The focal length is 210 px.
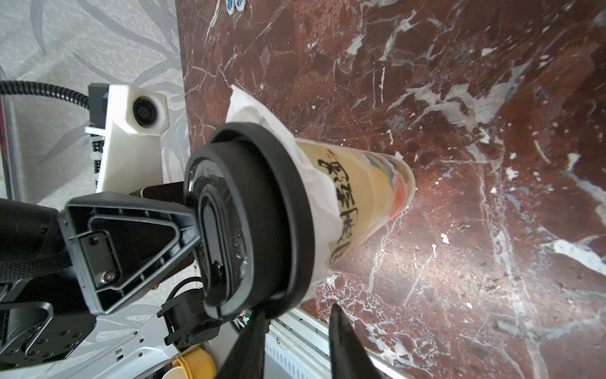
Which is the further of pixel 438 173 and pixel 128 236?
pixel 438 173

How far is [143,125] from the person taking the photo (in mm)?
165

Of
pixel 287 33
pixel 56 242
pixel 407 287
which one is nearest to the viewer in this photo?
pixel 56 242

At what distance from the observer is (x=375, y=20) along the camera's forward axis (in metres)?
0.215

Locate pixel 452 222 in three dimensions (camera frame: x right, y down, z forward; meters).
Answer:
(0.137, 0.026, 0.187)

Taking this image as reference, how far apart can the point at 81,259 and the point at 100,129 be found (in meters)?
0.092

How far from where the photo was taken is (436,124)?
7.39 inches

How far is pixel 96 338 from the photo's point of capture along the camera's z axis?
55.2 cm

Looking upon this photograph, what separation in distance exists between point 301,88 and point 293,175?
0.250m

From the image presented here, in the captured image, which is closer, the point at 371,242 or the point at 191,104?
the point at 371,242

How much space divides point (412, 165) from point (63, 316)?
0.339 meters

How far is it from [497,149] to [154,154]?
0.275m

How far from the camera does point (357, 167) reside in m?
0.123

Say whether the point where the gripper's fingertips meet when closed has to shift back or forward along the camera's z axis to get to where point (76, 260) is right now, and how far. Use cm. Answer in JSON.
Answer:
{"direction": "forward", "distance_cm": 2.6}

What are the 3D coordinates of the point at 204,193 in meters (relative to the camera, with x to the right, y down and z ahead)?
(-0.043, 0.001, 0.100)

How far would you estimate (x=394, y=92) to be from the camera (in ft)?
0.689

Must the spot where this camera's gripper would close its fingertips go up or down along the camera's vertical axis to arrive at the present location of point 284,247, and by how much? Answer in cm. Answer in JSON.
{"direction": "up", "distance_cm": 3.1}

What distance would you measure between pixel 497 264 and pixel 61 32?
86.5 cm

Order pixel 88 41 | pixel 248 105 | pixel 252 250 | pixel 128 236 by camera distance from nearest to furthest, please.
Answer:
pixel 252 250 → pixel 248 105 → pixel 128 236 → pixel 88 41

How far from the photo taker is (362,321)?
0.265m

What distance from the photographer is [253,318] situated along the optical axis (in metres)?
0.083

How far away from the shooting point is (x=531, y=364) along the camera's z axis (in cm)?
16.1

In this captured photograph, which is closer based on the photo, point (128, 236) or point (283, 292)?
point (283, 292)

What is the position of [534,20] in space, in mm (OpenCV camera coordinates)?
(160, -106, 143)

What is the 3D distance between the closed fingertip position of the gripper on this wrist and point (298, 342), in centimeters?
32.3

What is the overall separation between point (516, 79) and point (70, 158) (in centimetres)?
78.1

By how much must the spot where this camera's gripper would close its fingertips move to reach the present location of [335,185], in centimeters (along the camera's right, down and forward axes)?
(1.8, -5.3, 0.4)
